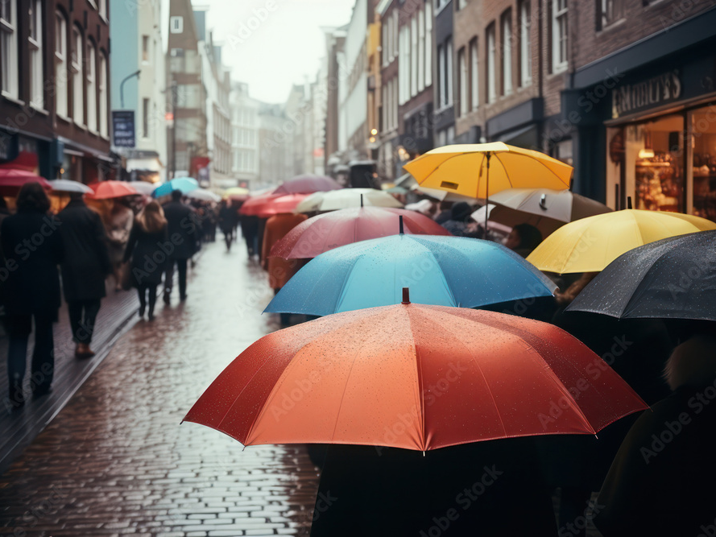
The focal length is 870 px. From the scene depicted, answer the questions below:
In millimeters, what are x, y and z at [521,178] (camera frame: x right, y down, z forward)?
(1449, -800, 7718)

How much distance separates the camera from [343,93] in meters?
69.6

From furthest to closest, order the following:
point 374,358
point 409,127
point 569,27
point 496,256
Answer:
point 409,127 > point 569,27 > point 496,256 > point 374,358

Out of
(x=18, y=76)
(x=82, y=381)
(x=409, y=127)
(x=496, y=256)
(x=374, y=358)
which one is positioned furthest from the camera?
(x=409, y=127)

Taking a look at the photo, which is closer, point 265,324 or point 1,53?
point 265,324

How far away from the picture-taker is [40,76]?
67.8 ft

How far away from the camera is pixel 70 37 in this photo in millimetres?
23388

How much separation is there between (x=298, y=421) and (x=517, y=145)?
15770 millimetres

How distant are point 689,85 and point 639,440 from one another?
963 cm

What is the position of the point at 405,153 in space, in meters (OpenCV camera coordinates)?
(1.72, -4.17, 31.52)

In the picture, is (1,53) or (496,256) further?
(1,53)

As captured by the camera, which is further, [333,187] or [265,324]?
[333,187]

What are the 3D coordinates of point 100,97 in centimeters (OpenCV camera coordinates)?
(-844, -559, 2850)

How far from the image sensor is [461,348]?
235 centimetres

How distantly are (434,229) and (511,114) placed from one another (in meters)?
13.9

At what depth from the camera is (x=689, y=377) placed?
2717mm

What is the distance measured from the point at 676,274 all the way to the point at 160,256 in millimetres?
11228

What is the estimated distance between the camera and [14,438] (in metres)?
6.51

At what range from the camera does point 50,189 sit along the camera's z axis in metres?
15.2

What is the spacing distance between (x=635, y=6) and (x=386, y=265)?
10344mm

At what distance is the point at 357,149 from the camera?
186 ft

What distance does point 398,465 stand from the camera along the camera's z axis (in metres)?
2.54

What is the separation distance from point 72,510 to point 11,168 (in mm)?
10098
